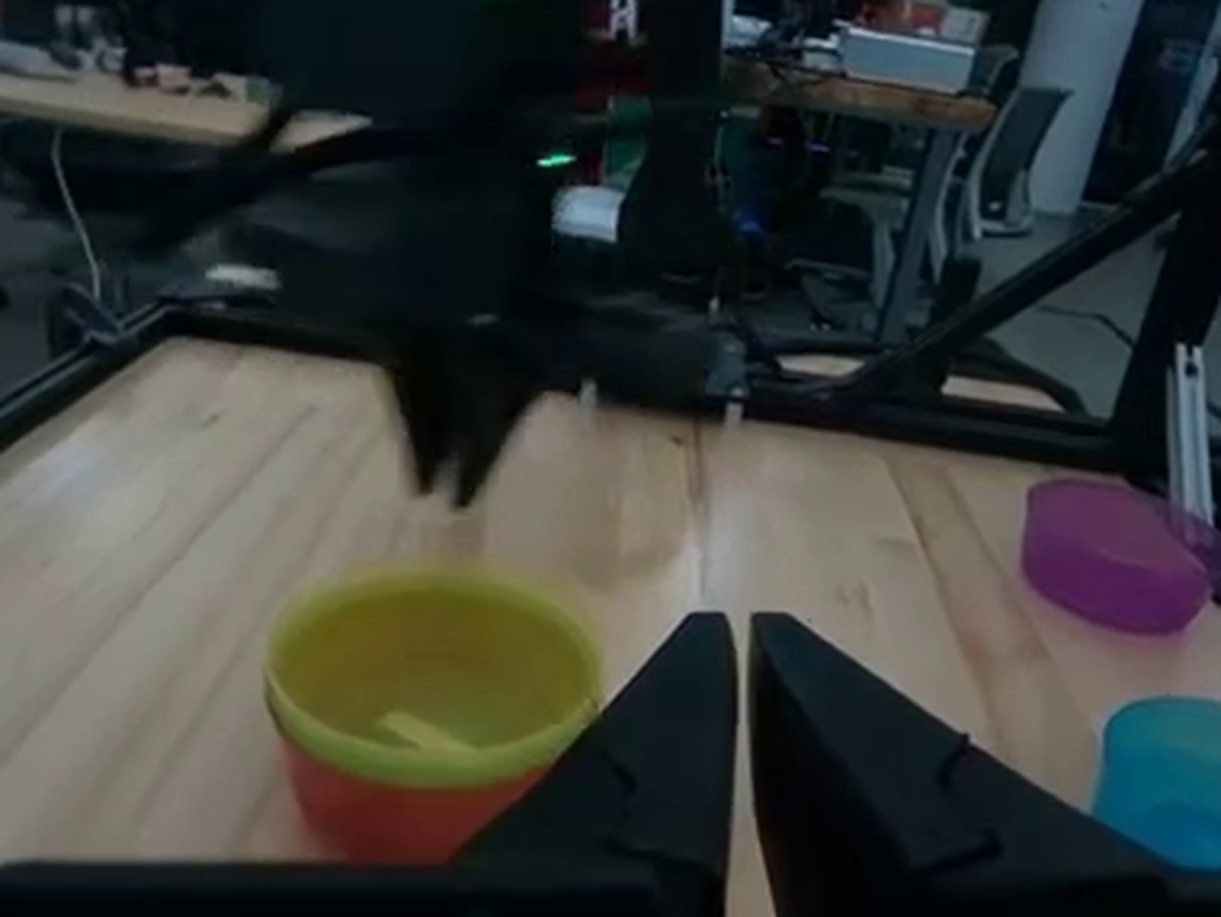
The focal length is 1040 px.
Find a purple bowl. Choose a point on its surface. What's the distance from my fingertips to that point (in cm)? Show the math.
Where the fingertips would meet: pixel (756, 671), depth ≈ 11.0 cm
Purple bowl: pixel (1126, 559), depth ≈ 57.2 cm
Forward = object depth - fingertip depth = 57.2 - 11.0 = 46.2 cm
Right of the fingertips ≈ 24.8 cm
Down from the fingertips ≈ 1.9 cm
Straight-line distance = sqrt(forward^2 + right^2 + down^2) = sqrt(46.2^2 + 24.8^2 + 1.9^2) = 52.5 cm
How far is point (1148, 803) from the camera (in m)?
0.428
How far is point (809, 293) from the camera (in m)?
3.103
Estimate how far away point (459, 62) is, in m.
0.264
